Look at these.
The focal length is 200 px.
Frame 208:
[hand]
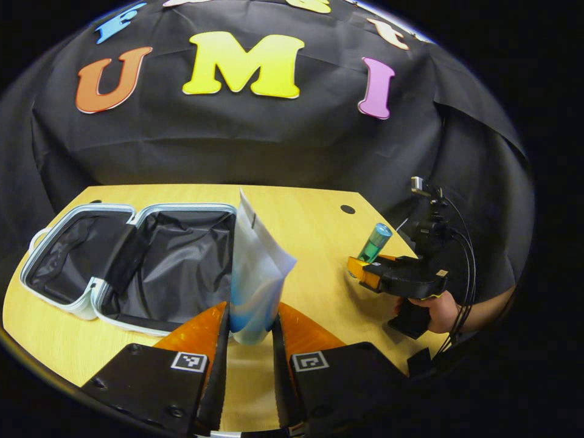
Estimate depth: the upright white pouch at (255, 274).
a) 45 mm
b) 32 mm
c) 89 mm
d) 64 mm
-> c) 89 mm
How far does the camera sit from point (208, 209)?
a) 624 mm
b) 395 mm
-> b) 395 mm
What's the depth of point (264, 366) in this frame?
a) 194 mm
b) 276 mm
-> a) 194 mm
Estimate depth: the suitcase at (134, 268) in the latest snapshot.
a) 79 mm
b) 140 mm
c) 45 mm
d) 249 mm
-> d) 249 mm
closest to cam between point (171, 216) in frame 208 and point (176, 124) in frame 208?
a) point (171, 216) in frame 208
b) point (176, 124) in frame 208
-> a) point (171, 216) in frame 208
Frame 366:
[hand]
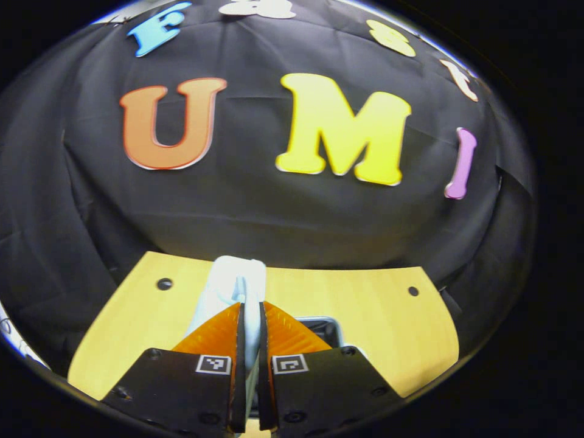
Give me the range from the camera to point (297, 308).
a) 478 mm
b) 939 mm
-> a) 478 mm
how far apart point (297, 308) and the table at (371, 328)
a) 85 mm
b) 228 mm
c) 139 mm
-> b) 228 mm
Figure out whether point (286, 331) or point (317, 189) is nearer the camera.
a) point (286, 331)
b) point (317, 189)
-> a) point (286, 331)
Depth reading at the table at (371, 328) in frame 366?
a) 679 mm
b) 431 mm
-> b) 431 mm
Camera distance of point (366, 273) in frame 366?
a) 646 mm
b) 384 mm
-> a) 646 mm
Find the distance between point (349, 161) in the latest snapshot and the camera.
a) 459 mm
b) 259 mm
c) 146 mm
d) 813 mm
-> a) 459 mm
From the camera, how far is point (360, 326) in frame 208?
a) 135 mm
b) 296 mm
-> b) 296 mm
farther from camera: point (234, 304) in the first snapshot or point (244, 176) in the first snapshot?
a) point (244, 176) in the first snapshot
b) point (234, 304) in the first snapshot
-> a) point (244, 176) in the first snapshot
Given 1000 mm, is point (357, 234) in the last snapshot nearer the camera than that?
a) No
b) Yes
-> b) Yes
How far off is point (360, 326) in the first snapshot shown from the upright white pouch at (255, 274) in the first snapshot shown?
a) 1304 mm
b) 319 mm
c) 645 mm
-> b) 319 mm
